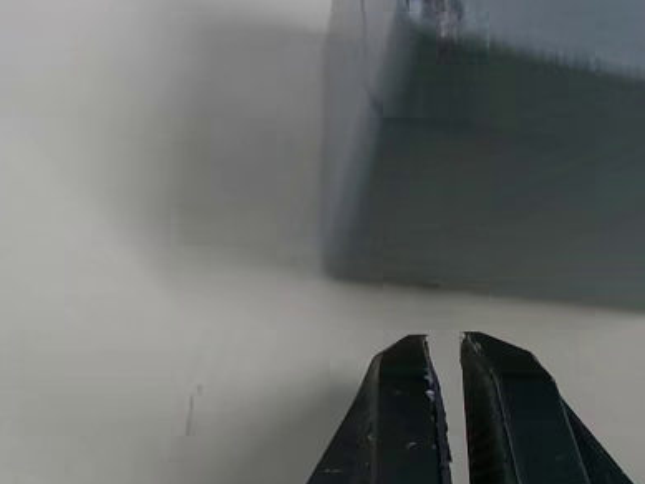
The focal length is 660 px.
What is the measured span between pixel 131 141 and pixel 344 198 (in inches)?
2.23

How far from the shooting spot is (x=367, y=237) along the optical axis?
11.7 cm

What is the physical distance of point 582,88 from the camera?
87 mm

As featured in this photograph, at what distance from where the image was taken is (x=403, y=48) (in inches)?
3.38

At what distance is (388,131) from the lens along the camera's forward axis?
9.7 centimetres

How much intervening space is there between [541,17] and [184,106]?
0.291 ft

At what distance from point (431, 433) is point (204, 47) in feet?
0.413

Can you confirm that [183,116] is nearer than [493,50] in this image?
No

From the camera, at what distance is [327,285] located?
130 millimetres

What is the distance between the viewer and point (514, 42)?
0.084m

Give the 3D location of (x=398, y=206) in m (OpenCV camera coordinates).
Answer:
(0.013, -0.006, 0.109)

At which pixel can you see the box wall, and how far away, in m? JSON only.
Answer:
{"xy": [551, 188], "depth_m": 0.103}

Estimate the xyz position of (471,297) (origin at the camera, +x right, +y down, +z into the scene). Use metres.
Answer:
(0.030, 0.011, 0.131)

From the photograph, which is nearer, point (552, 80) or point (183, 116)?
point (552, 80)

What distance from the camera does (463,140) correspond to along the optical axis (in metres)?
0.096

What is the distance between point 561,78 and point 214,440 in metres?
0.077

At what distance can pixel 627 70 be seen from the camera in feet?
0.279
